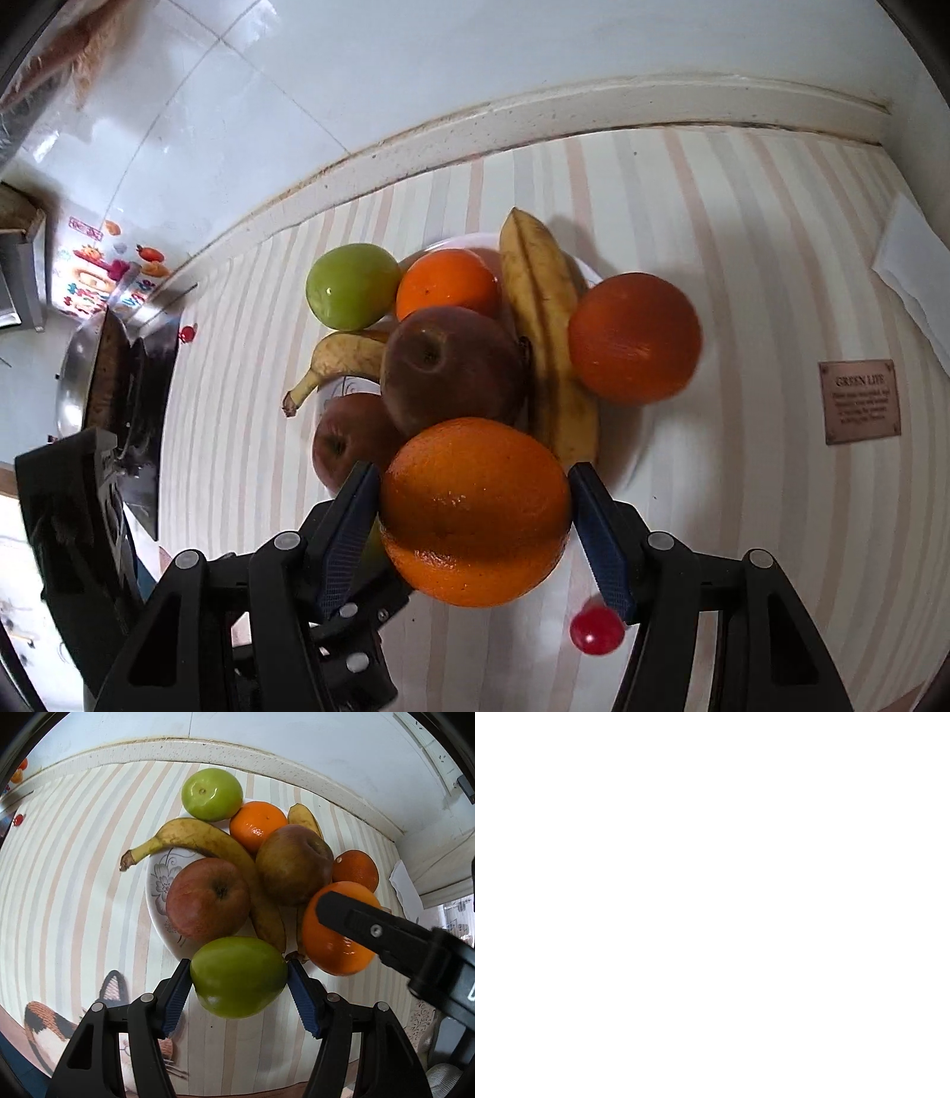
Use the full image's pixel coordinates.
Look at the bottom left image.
Question: Find the distance between the white plate located at [157, 887] and the camera.
[1] 14.4 centimetres
[2] 6.9 centimetres
[3] 3.3 centimetres
[4] 30.1 centimetres
Answer: 1

Question: The brown apple located at [294, 868] — depth?
[1] 27.1 centimetres
[2] 17.4 centimetres
[3] 42.1 centimetres
[4] 11.2 centimetres
Answer: 4

Question: How far away does the spot at [263, 830] sit from the point where this was shot?
[1] 4.1 centimetres
[2] 15.0 centimetres
[3] 7.8 centimetres
[4] 2.1 centimetres
Answer: 2

Question: Which of the two, the spot at [284, 932] or the red apple located at [208, 897], is further from the camera?
[1] the spot at [284, 932]
[2] the red apple located at [208, 897]
Answer: 1

